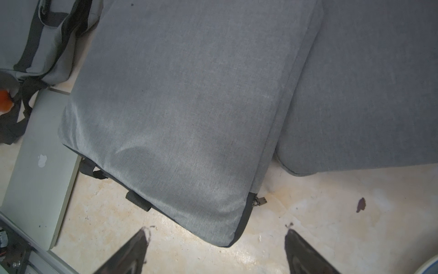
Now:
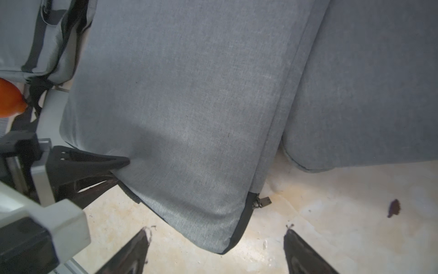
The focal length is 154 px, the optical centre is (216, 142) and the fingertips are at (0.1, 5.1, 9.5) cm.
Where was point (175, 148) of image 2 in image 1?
[180, 153]
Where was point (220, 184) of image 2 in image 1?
[224, 186]
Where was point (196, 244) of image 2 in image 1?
[205, 240]
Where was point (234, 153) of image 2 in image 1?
[237, 158]
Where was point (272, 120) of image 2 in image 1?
[269, 132]
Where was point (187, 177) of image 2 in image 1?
[192, 180]
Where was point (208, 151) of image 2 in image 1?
[213, 156]
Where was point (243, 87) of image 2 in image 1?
[245, 103]
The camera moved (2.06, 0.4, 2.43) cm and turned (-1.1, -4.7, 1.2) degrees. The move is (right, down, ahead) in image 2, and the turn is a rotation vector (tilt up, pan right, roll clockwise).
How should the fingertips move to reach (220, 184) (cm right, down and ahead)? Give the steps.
Same point in image 1: (224, 186)
Lens distortion: small
Corrected for the turn = (224, 186) rotated by (1.1, 4.7, -1.2) degrees = (238, 183)
Parallax in x = 238 - 220 = 18 px
Pixels from centre = 238 - 216 = 22 px
Depth = (focal length * move right - pixels from centre * move ahead) / parallax = (154 * 2.06 - 22 * 2.43) / 18 = (317.24 - 53.46) / 18 = 263.78 / 18 = 14.7 cm
Right of the camera ≈ 0.4 cm
Down from the camera ≈ 3.7 cm
From the fingertips = (right, down, depth) - fingertips = (0.4, 3.7, 14.7) - (0.1, 5.1, 9.5) = (0.3, -1.4, 5.2) cm
If I closed now, would that point be between the fingertips? no
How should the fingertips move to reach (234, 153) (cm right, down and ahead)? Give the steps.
Same point in image 1: (237, 158)
Lens distortion: small
Corrected for the turn = (237, 158) rotated by (1.1, 4.7, -1.2) degrees = (250, 155)
Parallax in x = 250 - 234 = 16 px
Pixels from centre = 250 - 216 = 34 px
Depth = (focal length * move right - pixels from centre * move ahead) / parallax = (154 * 2.06 - 34 * 2.43) / 16 = (317.24 - 82.62) / 16 = 234.62 / 16 = 14.7 cm
Right of the camera = (x - centre x) * depth / focal length = (234 - 216) * 14.7 / 154 = 1.7 cm
Down from the camera = (y - centre y) * depth / focal length = (153 - 142) * 14.7 / 154 = 1.0 cm
From the fingertips = (right, down, depth) - fingertips = (1.7, 1.0, 14.7) - (0.1, 5.1, 9.5) = (1.6, -4.1, 5.2) cm
If I closed now, would that point be between the fingertips? no
